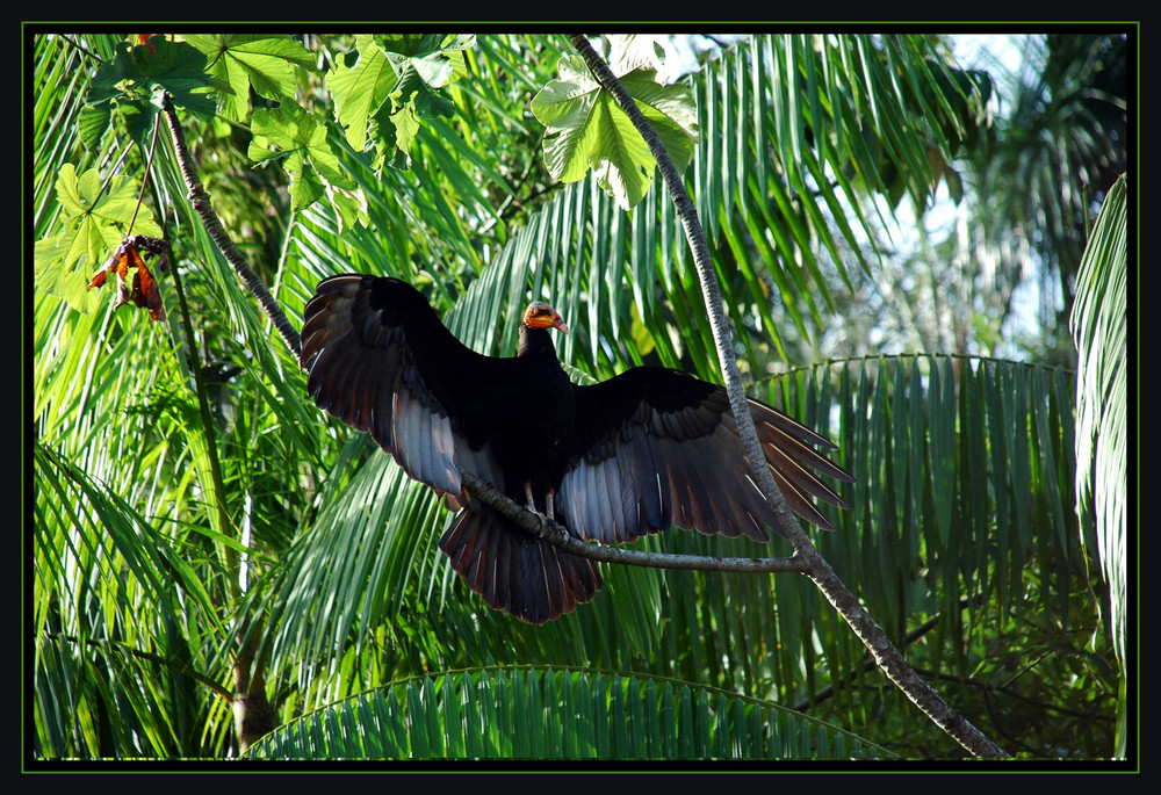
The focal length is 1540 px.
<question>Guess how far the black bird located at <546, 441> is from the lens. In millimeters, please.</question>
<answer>4120 mm</answer>
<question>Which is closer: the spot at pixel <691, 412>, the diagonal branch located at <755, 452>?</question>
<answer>the diagonal branch located at <755, 452></answer>
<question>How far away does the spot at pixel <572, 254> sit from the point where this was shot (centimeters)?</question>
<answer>493.7 cm</answer>
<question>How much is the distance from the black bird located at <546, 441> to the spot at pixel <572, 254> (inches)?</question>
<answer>39.5 in</answer>
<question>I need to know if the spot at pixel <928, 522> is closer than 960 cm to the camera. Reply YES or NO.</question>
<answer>YES</answer>
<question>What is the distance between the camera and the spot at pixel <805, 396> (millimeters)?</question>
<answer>4686 mm</answer>
